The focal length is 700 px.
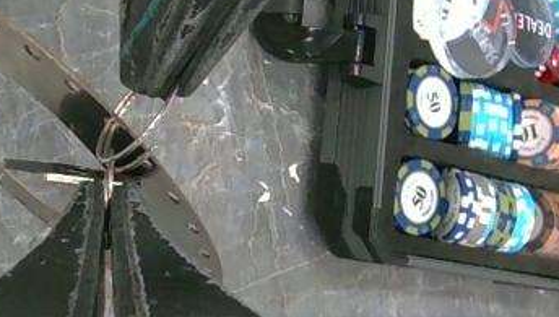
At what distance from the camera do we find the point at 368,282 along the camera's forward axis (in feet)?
1.45

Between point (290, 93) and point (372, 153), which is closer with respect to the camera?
point (372, 153)

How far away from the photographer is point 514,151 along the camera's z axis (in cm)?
43.6

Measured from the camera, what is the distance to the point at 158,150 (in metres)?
0.35

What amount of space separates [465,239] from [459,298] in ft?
0.33

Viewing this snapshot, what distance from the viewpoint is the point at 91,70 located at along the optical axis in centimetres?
33.3

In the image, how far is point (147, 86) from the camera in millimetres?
134

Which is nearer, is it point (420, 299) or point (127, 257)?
point (127, 257)

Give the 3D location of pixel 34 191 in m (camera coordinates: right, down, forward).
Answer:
(-0.112, 0.015, 0.310)

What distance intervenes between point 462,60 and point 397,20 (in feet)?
0.16

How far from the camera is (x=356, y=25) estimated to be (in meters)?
0.38

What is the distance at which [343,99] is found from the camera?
1.297 ft

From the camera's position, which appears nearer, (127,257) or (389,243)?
(127,257)

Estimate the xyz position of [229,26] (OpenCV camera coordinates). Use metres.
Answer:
(-0.009, -0.023, 0.125)

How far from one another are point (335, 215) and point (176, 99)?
4.03 inches

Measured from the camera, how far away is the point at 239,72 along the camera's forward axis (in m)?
0.39

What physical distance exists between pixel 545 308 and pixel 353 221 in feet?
0.78

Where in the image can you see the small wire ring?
[121,140]
